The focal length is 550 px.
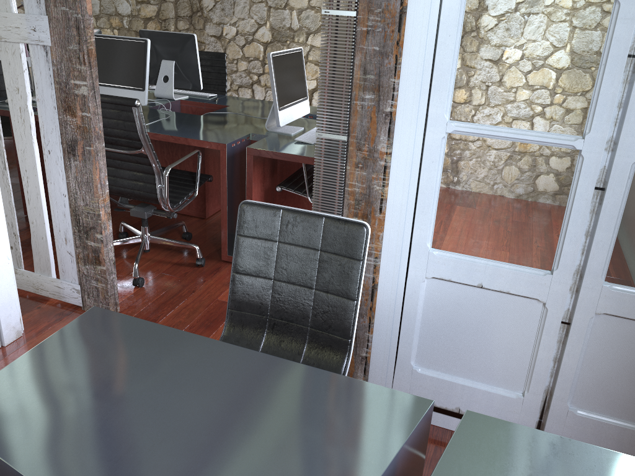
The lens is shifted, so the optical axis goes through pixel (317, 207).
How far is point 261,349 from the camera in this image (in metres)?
1.74

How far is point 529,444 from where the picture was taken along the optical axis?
1180mm

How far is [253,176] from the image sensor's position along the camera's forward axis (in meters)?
3.07

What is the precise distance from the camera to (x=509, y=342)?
75.9 inches

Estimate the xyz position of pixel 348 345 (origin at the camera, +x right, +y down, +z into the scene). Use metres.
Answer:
(0.09, 0.42, 1.66)

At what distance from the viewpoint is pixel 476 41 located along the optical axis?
164cm

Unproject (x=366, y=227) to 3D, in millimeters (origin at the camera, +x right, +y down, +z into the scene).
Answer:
(143, 60, 1608)

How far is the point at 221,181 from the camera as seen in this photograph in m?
3.14

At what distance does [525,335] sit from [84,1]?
6.88ft

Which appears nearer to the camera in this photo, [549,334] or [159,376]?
[159,376]

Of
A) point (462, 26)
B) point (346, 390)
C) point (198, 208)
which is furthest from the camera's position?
point (198, 208)

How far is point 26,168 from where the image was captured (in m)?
2.57

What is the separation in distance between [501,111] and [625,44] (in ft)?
1.20

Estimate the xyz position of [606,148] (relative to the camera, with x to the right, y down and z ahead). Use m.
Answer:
(0.86, -0.17, 1.62)

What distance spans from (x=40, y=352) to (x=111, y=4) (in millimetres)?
4870

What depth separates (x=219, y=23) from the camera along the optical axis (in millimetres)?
5097

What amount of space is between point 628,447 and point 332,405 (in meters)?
1.26

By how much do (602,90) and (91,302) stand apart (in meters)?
2.38

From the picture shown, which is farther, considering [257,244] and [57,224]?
[57,224]

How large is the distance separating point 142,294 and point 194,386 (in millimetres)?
1741

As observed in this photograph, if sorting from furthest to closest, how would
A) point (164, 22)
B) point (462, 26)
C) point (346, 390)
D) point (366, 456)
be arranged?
point (164, 22), point (462, 26), point (346, 390), point (366, 456)

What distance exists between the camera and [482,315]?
1930 mm

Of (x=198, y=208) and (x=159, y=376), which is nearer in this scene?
(x=159, y=376)
